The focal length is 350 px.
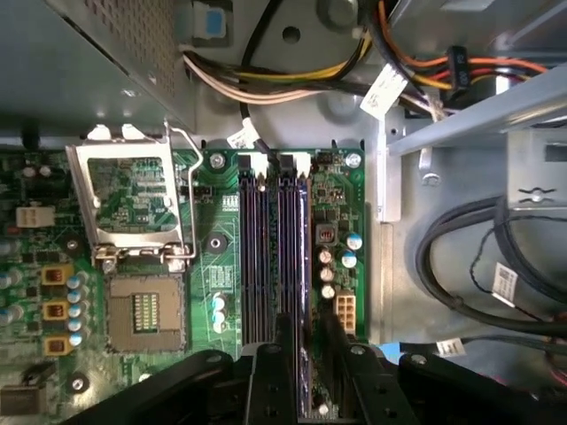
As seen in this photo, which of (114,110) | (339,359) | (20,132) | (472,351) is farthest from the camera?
(472,351)

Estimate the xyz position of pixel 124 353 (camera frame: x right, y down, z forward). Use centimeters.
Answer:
(-8.5, 7.3, 18.5)

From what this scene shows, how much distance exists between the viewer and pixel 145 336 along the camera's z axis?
0.604 ft

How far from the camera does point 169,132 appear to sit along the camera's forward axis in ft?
0.510

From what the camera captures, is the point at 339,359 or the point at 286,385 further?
the point at 339,359

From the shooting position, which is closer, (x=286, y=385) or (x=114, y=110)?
(x=286, y=385)

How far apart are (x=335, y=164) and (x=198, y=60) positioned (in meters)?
0.085

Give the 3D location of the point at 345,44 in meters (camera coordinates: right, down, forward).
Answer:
(0.034, -0.096, 0.194)

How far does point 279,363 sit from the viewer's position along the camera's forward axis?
4.03 inches

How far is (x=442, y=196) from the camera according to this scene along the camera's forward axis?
0.205 m

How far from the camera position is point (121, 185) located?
0.182 meters

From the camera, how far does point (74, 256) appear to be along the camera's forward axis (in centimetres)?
18.2

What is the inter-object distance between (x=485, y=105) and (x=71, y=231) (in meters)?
0.193

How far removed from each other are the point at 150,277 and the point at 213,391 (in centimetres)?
10.3

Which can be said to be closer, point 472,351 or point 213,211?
point 213,211

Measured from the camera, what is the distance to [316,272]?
0.182 m

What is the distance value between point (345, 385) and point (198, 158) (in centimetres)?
13.0

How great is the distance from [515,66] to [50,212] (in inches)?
9.71

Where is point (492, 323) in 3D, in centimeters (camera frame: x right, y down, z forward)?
(11.3, 5.8, 18.9)

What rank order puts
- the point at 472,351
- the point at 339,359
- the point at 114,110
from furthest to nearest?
the point at 472,351
the point at 114,110
the point at 339,359

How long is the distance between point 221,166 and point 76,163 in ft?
0.218

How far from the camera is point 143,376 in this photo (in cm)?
18.4

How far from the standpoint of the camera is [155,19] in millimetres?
125
